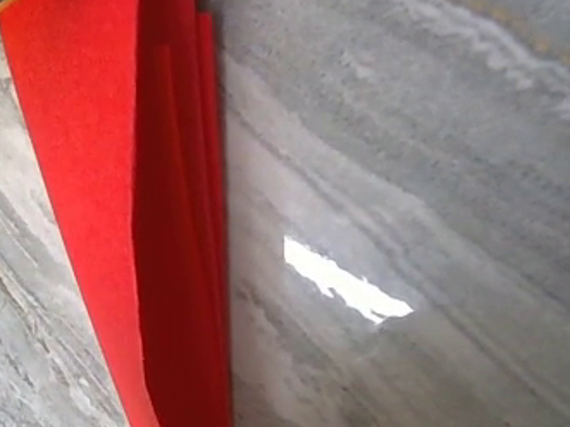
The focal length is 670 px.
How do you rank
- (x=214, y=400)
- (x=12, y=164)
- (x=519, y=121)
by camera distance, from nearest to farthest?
(x=519, y=121) → (x=214, y=400) → (x=12, y=164)

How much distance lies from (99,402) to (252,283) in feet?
0.133

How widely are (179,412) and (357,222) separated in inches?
1.29

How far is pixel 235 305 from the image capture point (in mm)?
82

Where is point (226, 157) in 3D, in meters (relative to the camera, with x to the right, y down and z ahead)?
(-0.007, -0.006, 0.078)

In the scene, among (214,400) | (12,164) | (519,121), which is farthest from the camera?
(12,164)

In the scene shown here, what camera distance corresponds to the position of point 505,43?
59 millimetres

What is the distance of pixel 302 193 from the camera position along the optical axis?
7.3 centimetres

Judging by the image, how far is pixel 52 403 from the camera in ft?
0.365

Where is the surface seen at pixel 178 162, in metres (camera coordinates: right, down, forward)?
(-0.012, -0.006, 0.076)

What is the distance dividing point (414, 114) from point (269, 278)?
25mm

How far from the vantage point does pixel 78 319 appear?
10.2 cm

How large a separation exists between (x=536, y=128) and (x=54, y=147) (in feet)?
0.205

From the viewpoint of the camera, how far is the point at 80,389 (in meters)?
0.105

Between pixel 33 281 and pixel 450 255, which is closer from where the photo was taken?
pixel 450 255

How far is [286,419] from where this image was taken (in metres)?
0.080

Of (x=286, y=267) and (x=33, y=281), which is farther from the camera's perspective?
(x=33, y=281)

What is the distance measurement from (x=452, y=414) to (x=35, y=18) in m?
0.069

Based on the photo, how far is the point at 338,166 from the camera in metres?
0.070

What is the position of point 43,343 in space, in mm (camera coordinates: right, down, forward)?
(-41, 22, 109)

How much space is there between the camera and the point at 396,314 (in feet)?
0.227

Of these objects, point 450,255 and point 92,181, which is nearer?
point 450,255
